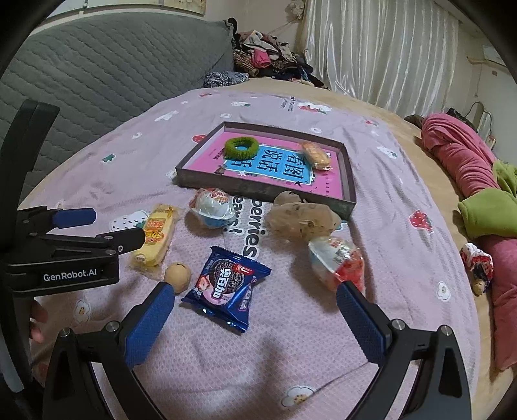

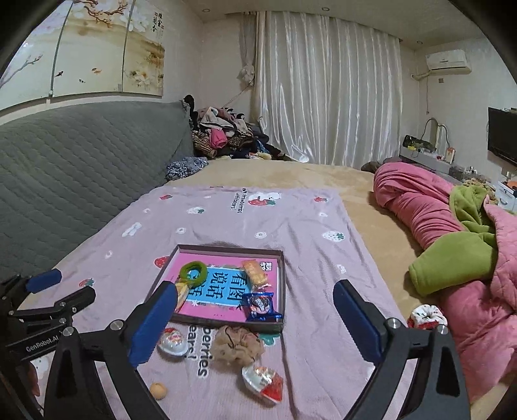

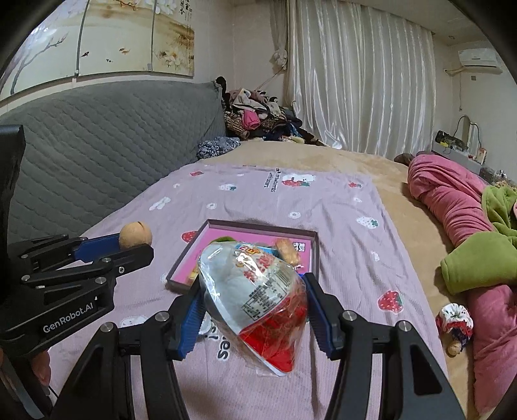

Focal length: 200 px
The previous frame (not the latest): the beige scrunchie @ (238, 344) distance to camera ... 27.5 cm
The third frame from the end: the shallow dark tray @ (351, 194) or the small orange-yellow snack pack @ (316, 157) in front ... the shallow dark tray
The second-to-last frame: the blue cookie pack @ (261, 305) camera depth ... 38.0 cm
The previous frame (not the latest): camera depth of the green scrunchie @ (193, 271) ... 49.7 cm
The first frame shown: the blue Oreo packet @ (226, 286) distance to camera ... 17.9 cm
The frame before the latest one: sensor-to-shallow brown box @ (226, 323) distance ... 34.8 cm
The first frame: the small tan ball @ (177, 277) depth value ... 18.9 cm
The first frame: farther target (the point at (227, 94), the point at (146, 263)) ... the point at (227, 94)
